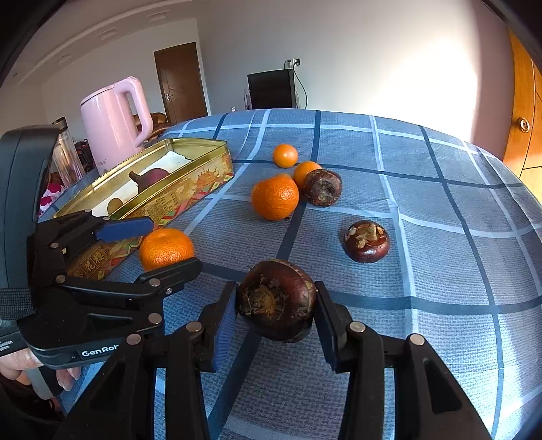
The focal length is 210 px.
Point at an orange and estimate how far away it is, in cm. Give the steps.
Position in the image: (275, 196)
Edges: (252, 206), (298, 190)
Span in pixels = √((298 − 252)² + (206 − 190)²) = 49 px
Real span ≈ 4.6 cm
Distance = focal length × real span ÷ span in pixels = 210 × 4.6 ÷ 49 = 19.7 cm
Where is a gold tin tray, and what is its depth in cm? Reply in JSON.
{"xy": [209, 168], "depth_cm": 24.6}
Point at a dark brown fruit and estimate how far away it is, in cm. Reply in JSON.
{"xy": [275, 298], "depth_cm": 9.7}
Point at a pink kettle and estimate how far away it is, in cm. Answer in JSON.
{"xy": [113, 136], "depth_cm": 32.0}
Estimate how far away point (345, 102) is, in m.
1.241
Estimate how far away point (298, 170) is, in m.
0.228
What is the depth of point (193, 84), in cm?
321.1
